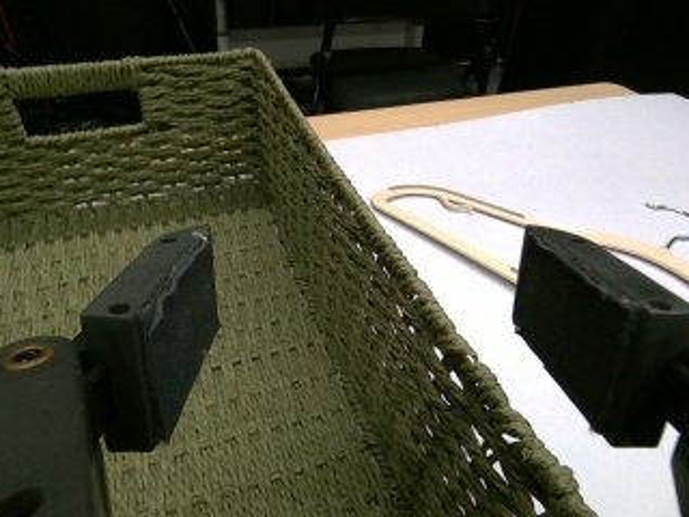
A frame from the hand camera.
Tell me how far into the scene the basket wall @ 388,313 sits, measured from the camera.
192 mm.
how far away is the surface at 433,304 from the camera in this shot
Approximately 161 mm.
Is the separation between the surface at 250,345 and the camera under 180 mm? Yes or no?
no
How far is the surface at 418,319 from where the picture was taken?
Around 168 mm.
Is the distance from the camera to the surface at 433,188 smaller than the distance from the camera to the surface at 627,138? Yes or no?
yes
